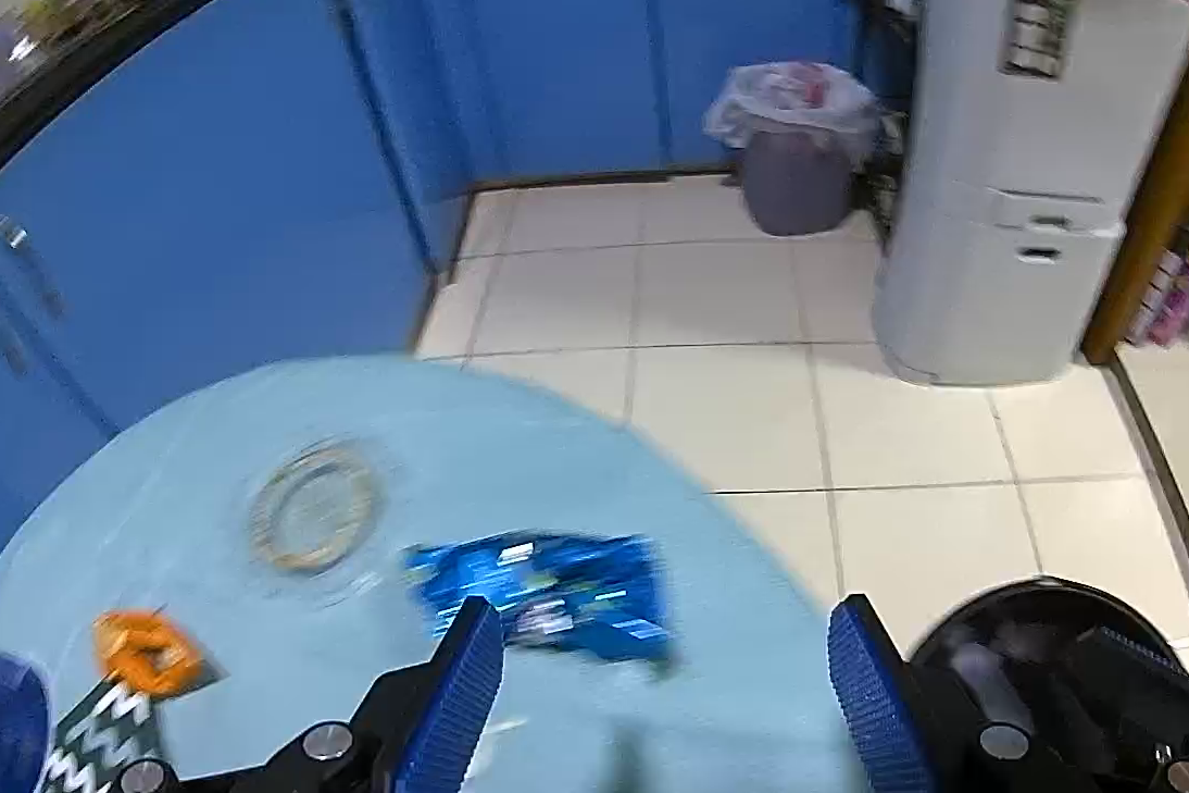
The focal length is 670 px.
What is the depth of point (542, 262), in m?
1.307
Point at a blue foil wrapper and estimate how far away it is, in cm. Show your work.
Pixel: (560, 590)
Opposite edges: (534, 645), (538, 532)
Apparent span = √((538 - 534)² + (645 - 532)²) = 113 px
Physical span ≈ 3.6 cm
Depth = focal length · physical span / apparent span = 670 · 3.6 / 113 = 21.3 cm
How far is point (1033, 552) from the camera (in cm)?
85.1
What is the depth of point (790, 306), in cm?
117.9
